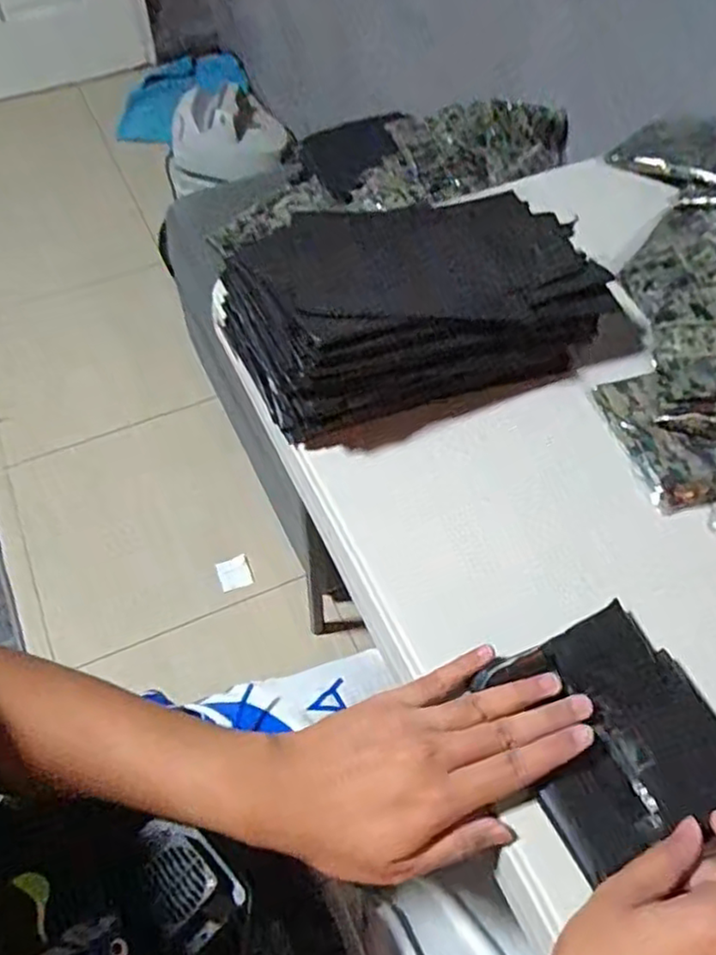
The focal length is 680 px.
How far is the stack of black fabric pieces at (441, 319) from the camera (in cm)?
53.4
